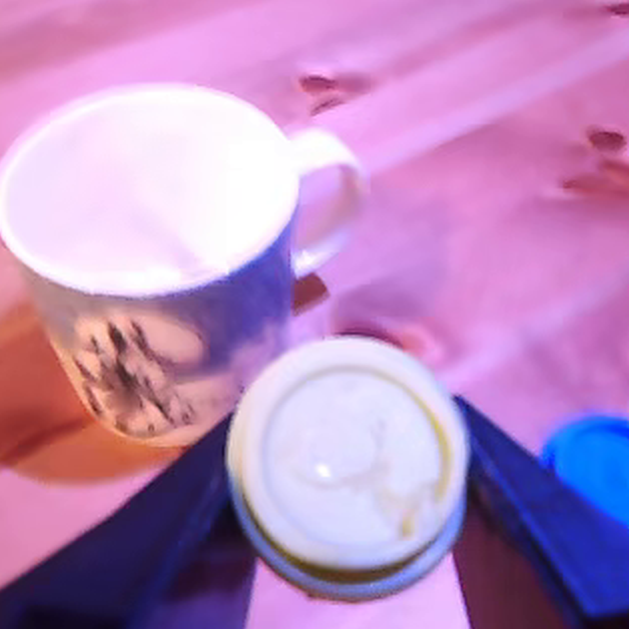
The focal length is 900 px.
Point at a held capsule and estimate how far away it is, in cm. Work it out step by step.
Location: (347, 463)
Opposite edges: (224, 457), (466, 478)
Size in pixels = √((466 - 224)² + (478 - 457)²) = 243 px
Real size ≈ 2.9 cm
Depth = focal length × real size / size in pixels = 900 × 2.9 / 243 = 10.7 cm
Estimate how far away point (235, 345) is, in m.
0.254
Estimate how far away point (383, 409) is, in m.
0.114
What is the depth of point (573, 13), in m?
0.455
